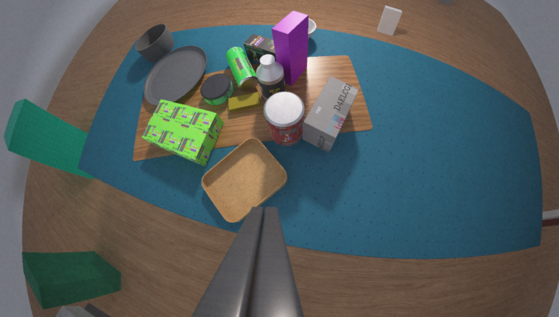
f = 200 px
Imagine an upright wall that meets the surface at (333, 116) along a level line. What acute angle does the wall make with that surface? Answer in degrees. 90 degrees
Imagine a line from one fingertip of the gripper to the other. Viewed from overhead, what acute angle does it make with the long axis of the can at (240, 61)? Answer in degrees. 65 degrees
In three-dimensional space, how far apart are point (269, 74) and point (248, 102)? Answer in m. 0.105 m
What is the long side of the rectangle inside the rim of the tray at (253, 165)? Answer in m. 0.158 m
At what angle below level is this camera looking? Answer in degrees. 74 degrees
